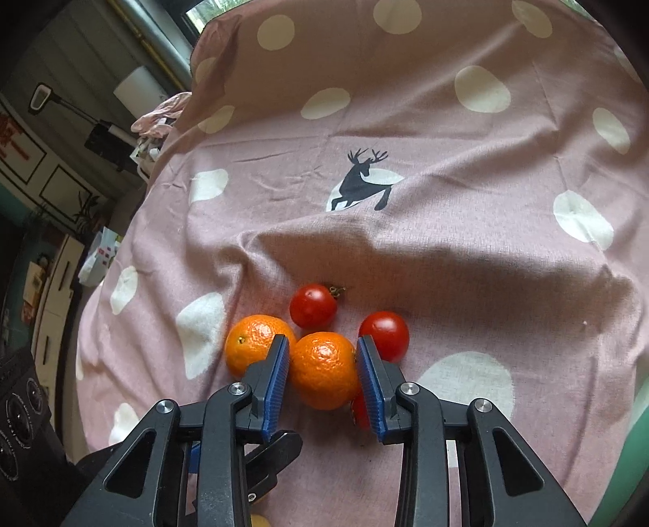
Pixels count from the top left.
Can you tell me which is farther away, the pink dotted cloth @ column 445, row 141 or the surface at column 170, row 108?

the surface at column 170, row 108

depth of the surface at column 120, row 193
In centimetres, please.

137.7 cm

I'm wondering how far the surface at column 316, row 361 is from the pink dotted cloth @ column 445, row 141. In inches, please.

8.3 in

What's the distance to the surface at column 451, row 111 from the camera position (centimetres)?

18.4 cm

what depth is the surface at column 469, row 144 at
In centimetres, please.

17.1 cm

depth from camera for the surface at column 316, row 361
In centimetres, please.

11.3 cm

